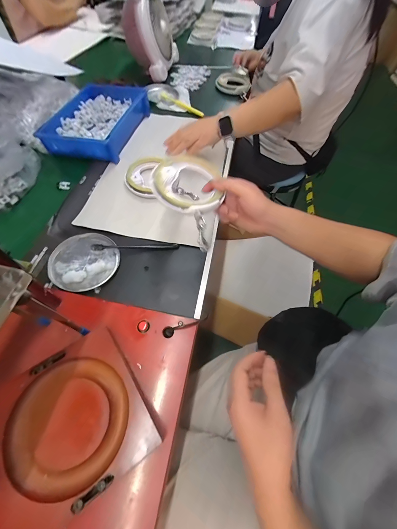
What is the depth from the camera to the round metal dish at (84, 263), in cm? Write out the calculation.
Opposite edges: (47, 262), (119, 262)
True span across the view ~ 14.5 cm
Span in pixels = 119 - 47 = 72 px
Focal length ~ 220 px
Distance = focal length * true span / span in pixels = 220 * 14.5 / 72 = 44.3 cm
